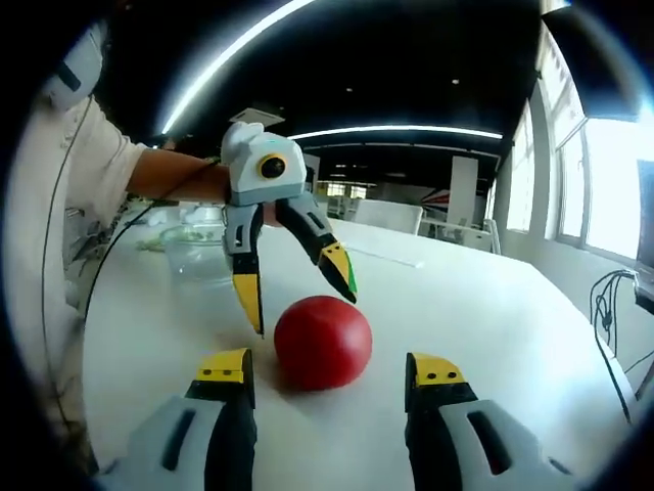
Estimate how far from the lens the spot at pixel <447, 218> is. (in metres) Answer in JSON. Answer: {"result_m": 4.735}
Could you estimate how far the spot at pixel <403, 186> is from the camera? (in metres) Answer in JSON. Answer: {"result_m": 5.173}
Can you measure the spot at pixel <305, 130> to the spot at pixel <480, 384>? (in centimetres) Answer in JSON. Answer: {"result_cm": 528.5}
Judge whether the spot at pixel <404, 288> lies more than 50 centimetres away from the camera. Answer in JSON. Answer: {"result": false}
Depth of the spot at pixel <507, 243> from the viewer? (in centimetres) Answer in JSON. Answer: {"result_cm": 263.0}
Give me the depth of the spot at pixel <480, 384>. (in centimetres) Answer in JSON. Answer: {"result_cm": 12.7}
